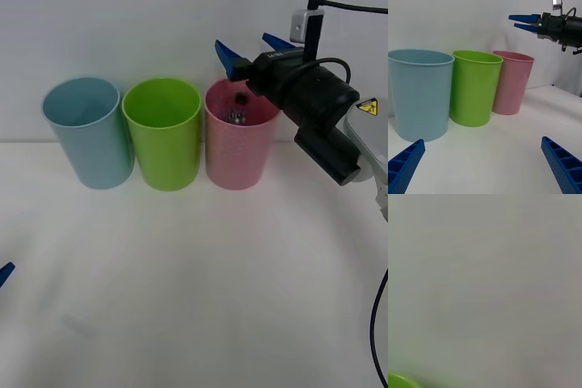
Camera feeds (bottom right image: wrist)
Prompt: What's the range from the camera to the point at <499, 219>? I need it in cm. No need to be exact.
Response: The point at <499, 219> sits about 22 cm away.

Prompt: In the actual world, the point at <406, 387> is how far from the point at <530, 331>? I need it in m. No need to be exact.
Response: 0.13 m

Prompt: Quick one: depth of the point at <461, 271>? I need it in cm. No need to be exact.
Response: The camera is 26 cm from the point at <461, 271>.

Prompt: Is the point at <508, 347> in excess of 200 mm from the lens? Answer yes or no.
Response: Yes.

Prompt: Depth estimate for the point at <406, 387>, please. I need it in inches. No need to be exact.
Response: It's 12 in away.

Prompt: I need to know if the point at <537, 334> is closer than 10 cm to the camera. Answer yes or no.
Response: No.

